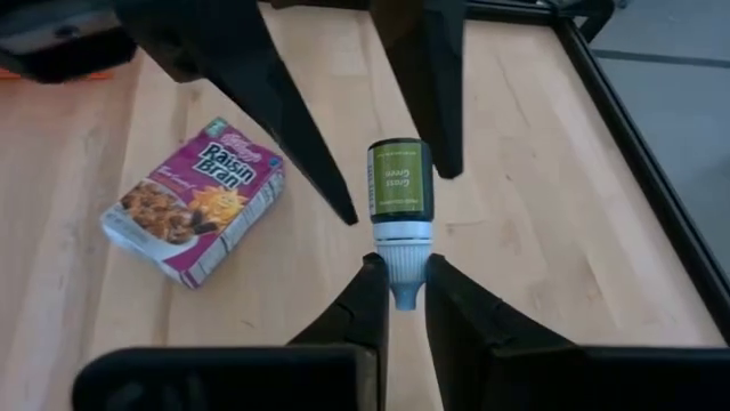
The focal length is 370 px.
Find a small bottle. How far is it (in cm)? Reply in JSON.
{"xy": [399, 155], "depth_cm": 10.3}
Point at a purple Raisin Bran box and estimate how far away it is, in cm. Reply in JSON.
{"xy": [180, 218], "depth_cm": 25.8}
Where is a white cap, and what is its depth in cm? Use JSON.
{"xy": [404, 240], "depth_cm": 10.0}
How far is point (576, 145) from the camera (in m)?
0.433
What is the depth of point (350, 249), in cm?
31.7
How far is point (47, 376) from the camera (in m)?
0.236
